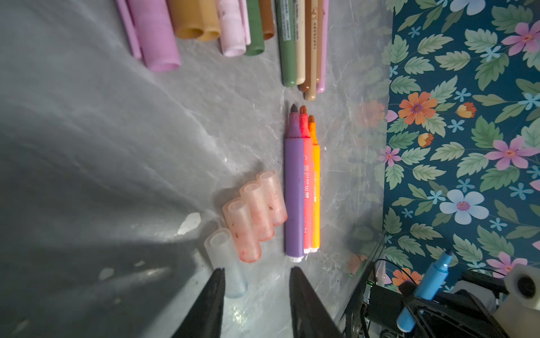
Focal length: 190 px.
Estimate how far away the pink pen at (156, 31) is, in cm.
7.2
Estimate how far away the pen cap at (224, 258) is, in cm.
10.6
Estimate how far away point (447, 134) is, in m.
0.523
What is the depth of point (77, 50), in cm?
6.3
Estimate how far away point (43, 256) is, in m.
0.060
